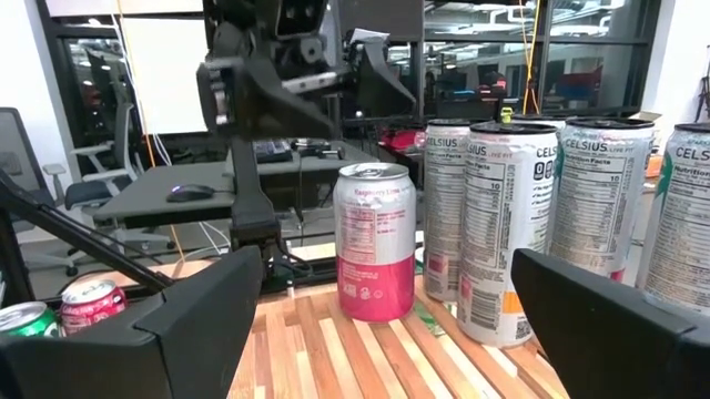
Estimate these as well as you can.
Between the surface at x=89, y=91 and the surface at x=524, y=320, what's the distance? 3776 millimeters.
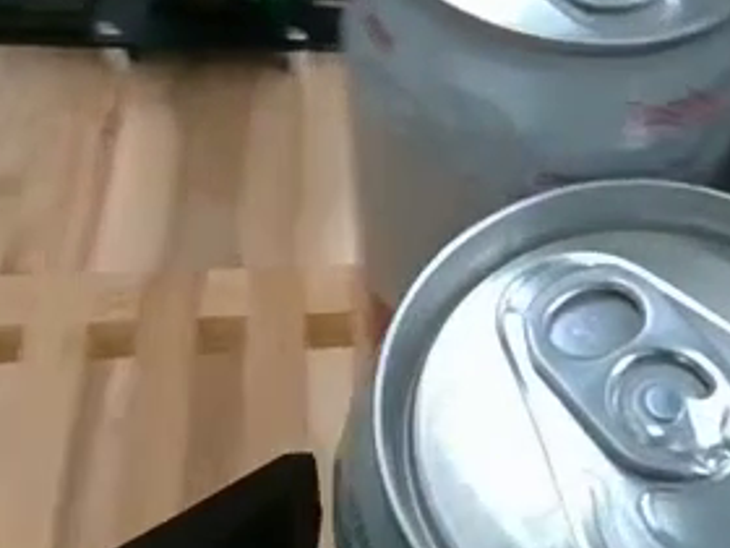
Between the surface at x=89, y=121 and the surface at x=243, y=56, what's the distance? 99 millimeters.
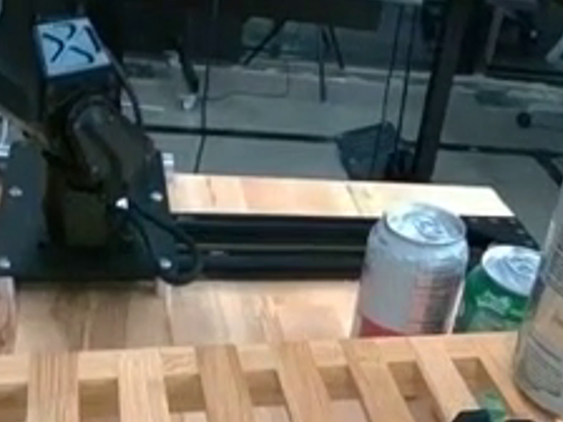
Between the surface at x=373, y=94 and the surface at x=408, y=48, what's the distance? 358 millimeters.
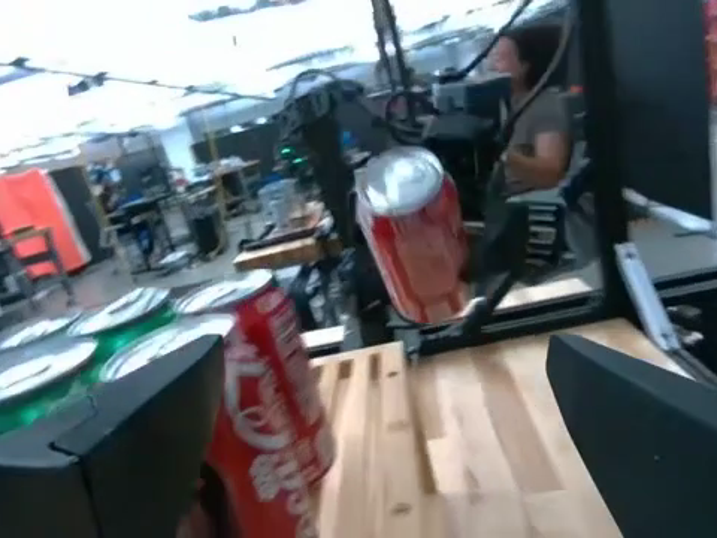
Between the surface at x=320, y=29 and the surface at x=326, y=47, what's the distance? 188 millimeters.
